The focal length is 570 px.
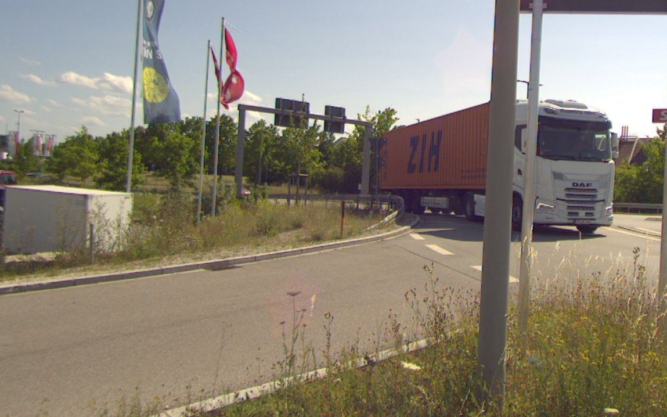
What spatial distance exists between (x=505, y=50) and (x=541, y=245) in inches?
367

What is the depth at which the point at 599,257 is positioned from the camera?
32.5 ft

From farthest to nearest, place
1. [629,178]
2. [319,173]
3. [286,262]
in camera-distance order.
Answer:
[319,173], [629,178], [286,262]

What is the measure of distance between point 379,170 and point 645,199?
2233 cm

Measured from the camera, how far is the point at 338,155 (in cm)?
7627

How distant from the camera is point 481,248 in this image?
36.0 ft

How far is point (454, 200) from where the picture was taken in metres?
22.5

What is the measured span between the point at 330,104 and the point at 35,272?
3941cm

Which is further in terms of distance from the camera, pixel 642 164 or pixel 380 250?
pixel 642 164

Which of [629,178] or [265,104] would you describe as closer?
[265,104]

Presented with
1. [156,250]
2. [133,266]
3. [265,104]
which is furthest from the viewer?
[265,104]

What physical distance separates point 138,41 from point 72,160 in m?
33.4

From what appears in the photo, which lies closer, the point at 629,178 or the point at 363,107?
the point at 629,178

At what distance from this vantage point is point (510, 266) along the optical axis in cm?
875

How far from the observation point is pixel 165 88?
18.4m

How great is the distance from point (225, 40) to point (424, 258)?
14.7 m

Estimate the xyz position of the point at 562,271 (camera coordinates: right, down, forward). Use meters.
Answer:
(3.38, 0.90, 8.17)

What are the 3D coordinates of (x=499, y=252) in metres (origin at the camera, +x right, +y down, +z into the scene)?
(3.08, 0.80, 10.39)

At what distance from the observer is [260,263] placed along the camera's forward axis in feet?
30.3

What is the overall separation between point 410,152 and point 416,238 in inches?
536

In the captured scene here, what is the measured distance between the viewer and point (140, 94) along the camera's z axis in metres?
17.8

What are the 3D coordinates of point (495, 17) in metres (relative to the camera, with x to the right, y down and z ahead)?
(0.88, -1.00, 2.97)

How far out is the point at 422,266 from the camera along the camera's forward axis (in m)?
8.82
